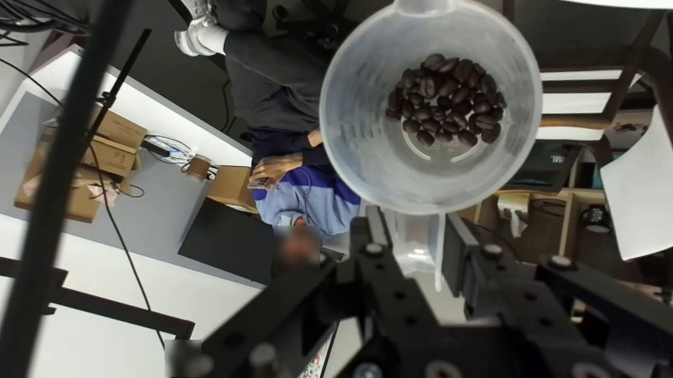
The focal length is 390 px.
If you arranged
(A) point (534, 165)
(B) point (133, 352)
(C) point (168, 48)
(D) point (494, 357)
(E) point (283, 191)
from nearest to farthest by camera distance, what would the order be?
(D) point (494, 357)
(A) point (534, 165)
(E) point (283, 191)
(B) point (133, 352)
(C) point (168, 48)

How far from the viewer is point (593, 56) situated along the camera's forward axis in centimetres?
102.3

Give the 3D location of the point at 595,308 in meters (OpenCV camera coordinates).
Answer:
(0.071, 0.033, 0.105)

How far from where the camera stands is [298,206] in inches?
70.96

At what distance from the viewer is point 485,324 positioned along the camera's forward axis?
9.9cm

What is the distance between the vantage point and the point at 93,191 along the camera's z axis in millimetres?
1721

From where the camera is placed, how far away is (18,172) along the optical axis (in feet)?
5.235

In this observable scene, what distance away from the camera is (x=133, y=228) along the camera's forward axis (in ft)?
6.398

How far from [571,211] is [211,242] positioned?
1790mm

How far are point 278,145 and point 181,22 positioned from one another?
3.778ft

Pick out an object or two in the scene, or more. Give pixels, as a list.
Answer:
- dark beans (447, 100)

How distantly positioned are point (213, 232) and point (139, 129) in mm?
729

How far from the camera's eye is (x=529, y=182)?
62.72 inches

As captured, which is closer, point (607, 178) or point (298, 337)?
point (298, 337)

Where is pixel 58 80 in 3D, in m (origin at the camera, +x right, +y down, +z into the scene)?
(-1.020, -0.399, 1.417)

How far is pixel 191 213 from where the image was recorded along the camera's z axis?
2.156m

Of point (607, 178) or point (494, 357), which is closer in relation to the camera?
point (494, 357)
